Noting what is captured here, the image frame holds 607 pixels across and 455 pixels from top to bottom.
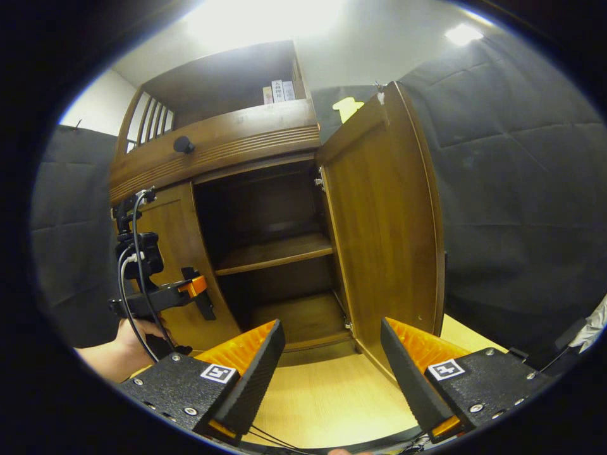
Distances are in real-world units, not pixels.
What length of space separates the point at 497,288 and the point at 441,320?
0.691m

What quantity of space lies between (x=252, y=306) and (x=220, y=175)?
0.640 m

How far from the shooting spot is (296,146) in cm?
37.0

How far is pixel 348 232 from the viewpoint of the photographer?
321mm

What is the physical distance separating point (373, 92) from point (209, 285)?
151.2 cm

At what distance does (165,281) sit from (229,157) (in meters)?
0.348

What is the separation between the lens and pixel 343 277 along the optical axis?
0.398 m

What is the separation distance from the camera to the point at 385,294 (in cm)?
22.9

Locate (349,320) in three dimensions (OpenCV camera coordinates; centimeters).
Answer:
(10.4, 25.3, 43.0)

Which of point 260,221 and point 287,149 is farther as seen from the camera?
point 260,221

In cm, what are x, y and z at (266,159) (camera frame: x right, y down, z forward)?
(-7.6, -15.1, 37.6)

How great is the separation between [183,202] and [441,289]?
454 mm

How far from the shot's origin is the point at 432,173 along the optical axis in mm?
118

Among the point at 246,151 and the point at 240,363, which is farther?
the point at 246,151

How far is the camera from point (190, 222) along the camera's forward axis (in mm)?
376

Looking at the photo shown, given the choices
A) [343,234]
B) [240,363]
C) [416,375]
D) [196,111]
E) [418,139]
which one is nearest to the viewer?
[416,375]

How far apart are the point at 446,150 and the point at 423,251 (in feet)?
2.636

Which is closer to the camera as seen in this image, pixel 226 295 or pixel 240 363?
pixel 240 363

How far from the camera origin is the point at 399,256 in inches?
7.19

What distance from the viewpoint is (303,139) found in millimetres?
370

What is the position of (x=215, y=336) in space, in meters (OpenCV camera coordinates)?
(-0.232, 0.304, 0.407)

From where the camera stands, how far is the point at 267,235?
76.5 centimetres

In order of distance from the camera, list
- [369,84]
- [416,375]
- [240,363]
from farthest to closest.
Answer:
[369,84] → [240,363] → [416,375]
